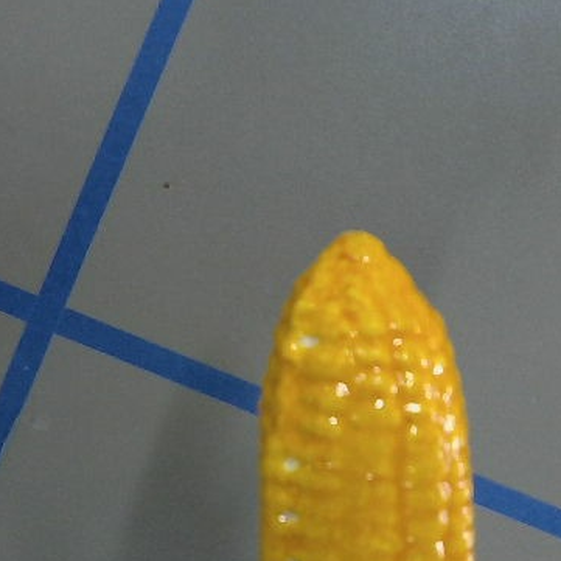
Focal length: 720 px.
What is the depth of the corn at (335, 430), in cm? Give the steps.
Real span ≈ 3.8 cm
Edge pixels: (261, 430), (466, 430)
Span in pixels = 466 - 261 = 205 px
Distance = focal length × real span / span in pixels = 720 × 3.8 / 205 = 13.3 cm
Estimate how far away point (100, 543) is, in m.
0.255
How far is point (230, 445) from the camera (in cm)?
25.5
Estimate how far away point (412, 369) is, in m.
0.129
